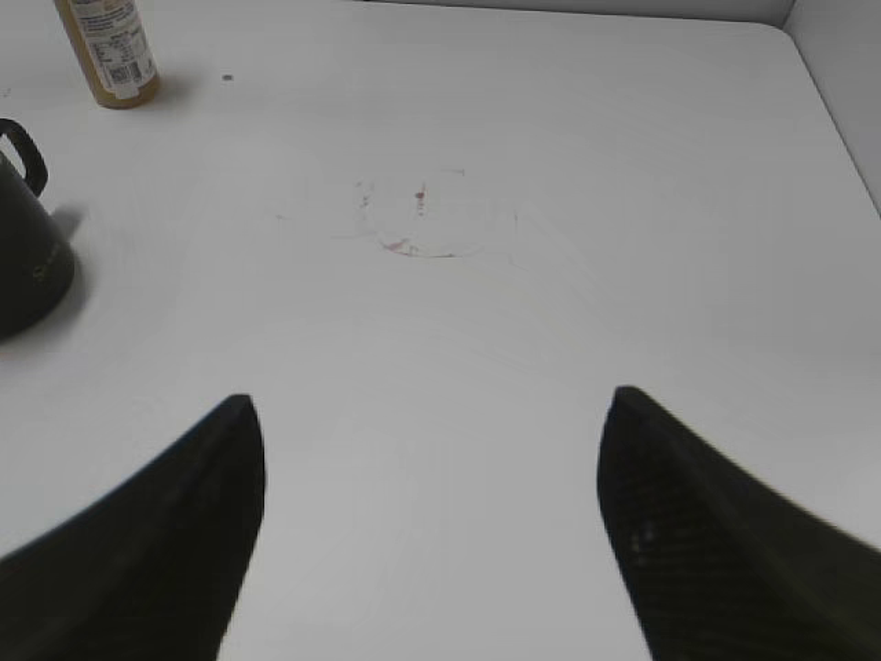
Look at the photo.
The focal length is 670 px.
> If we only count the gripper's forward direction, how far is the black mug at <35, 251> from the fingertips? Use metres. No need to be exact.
Around 0.26 m forward.
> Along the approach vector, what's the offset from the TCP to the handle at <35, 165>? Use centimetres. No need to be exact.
33 cm more.
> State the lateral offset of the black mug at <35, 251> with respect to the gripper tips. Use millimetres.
It's 214 mm to the left.
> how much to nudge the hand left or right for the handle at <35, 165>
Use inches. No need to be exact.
Should be 10 in to the left.
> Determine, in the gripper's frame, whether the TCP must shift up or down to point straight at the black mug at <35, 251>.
The gripper should go down.
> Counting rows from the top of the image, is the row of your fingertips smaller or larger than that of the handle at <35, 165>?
The row number is larger for the fingertips.
